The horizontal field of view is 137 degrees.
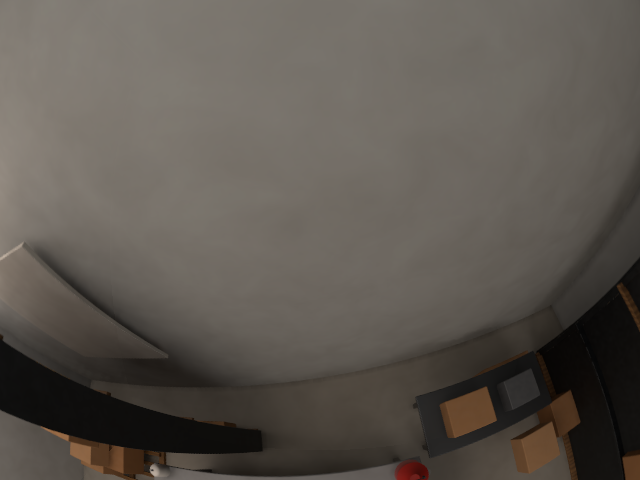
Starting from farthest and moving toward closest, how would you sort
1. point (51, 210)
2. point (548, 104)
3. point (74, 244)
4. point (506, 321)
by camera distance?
point (506, 321), point (74, 244), point (51, 210), point (548, 104)

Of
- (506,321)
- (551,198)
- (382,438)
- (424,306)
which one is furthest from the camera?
(506,321)

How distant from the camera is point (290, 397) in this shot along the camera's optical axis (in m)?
2.489

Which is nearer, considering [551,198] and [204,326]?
[551,198]

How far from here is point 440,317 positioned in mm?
1789

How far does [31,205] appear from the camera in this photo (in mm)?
627

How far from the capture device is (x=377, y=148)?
74.0 cm

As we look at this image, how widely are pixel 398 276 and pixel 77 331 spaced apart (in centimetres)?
216.2

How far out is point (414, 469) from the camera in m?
1.114

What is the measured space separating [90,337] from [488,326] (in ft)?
11.642

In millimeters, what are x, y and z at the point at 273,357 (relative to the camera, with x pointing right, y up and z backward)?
(-362, -915, -1928)

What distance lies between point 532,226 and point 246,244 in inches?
56.66

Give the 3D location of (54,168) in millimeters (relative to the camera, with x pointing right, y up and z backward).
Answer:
(-905, 244, -567)

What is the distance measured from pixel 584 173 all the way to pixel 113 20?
1.956m

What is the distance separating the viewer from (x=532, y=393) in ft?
4.567

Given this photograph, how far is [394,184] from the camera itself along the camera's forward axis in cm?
84.6

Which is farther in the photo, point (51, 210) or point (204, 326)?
point (204, 326)

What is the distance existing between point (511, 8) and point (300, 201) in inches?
35.75

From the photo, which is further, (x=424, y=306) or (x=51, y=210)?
(x=424, y=306)

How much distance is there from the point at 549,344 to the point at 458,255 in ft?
6.942

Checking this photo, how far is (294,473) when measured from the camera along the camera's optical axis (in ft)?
6.303

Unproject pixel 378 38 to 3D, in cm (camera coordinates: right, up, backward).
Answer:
(14.0, 48.1, -50.2)

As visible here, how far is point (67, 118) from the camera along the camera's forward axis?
1.558 ft
